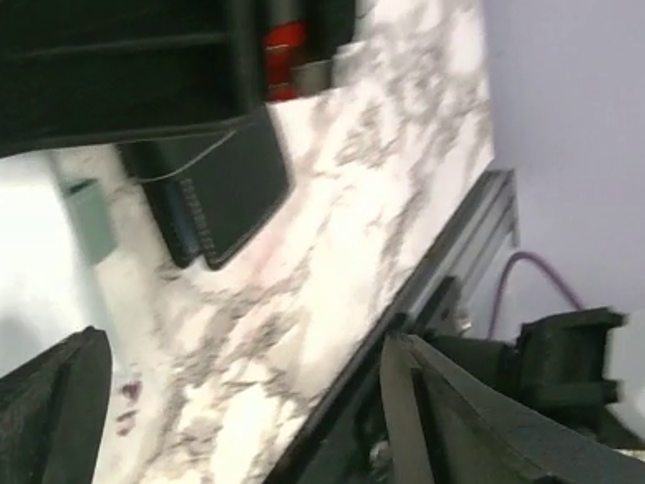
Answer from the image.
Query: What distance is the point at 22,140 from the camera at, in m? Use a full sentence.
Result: The camera is separated from the point at 22,140 by 0.143 metres.
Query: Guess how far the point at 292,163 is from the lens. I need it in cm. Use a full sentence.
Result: In camera coordinates, the point at 292,163 has a depth of 32.2 centimetres.
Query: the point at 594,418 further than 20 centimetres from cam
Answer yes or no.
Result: yes
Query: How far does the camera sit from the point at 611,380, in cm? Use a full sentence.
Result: The point at 611,380 has a depth from the camera of 37.7 centimetres.
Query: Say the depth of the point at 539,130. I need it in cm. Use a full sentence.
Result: From the lens, the point at 539,130 is about 67.6 centimetres away.
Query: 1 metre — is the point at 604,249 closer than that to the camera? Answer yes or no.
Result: yes
